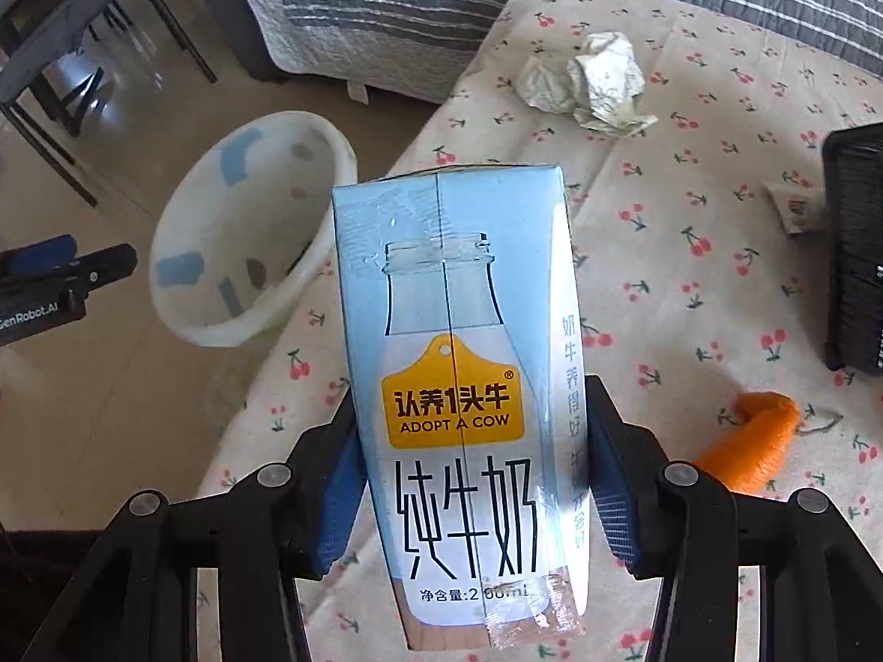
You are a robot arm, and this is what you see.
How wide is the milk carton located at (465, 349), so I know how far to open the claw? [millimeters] About 47 mm
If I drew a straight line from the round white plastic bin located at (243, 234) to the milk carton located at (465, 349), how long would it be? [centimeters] About 38 cm
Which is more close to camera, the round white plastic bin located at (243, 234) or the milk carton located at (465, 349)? The milk carton
